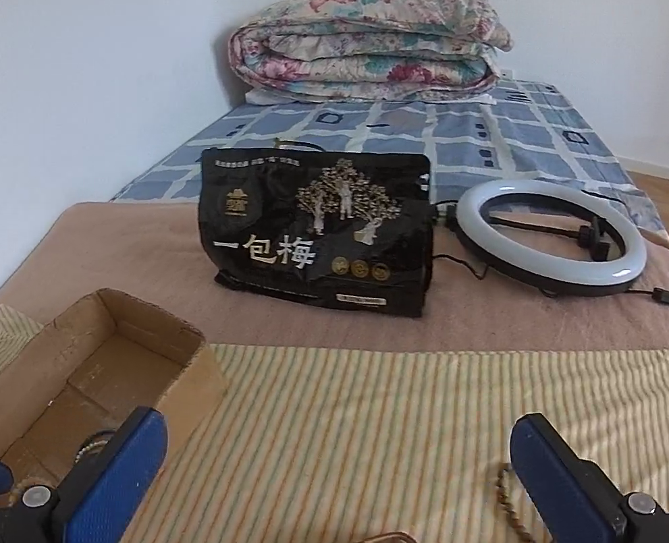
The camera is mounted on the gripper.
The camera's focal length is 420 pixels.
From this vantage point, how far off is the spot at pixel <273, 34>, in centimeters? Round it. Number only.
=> 98
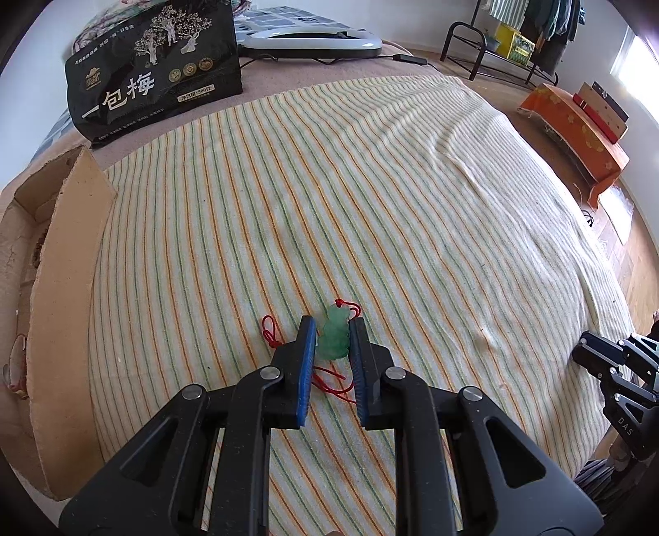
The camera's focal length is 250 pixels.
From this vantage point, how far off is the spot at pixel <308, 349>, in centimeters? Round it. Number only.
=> 9
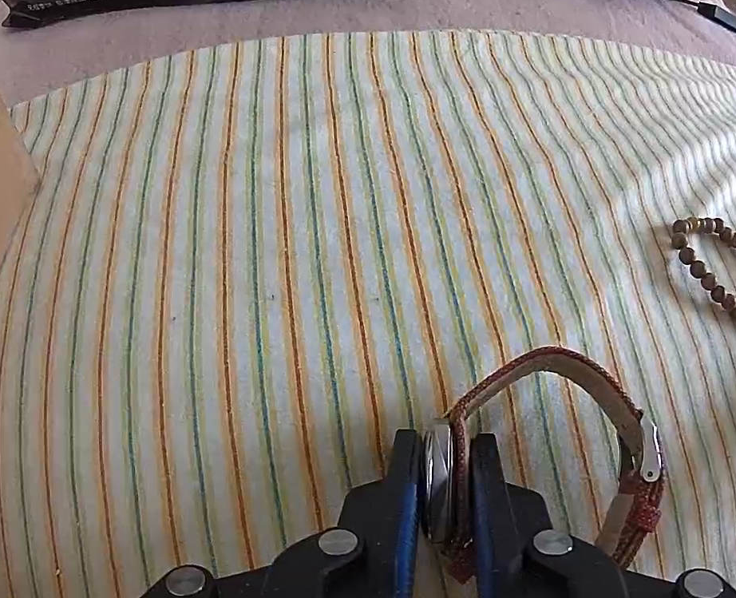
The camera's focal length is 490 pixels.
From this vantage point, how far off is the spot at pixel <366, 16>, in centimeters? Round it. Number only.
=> 21
